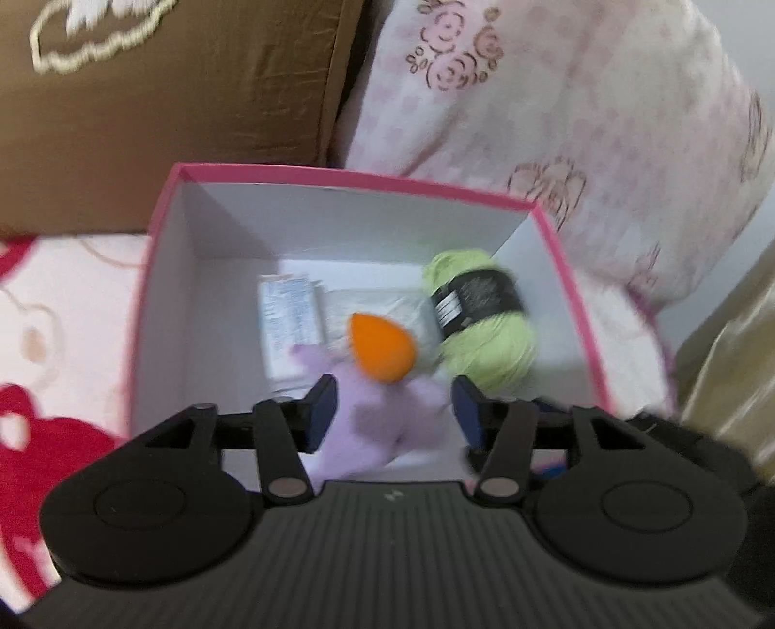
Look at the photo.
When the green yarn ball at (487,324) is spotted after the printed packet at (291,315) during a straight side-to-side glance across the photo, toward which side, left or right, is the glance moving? right
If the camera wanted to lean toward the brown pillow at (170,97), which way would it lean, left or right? left
